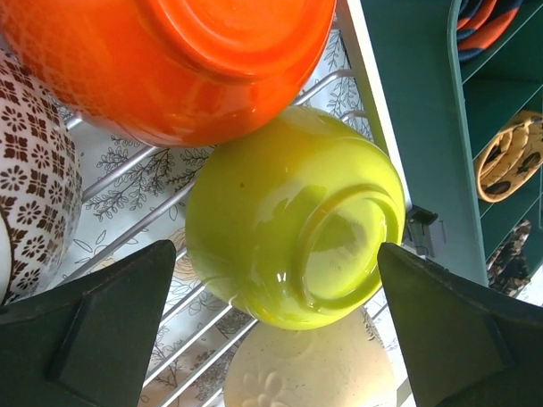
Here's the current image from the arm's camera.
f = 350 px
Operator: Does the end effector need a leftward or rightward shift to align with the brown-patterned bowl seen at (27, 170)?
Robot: Left.
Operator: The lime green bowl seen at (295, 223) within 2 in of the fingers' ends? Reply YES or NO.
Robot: YES.
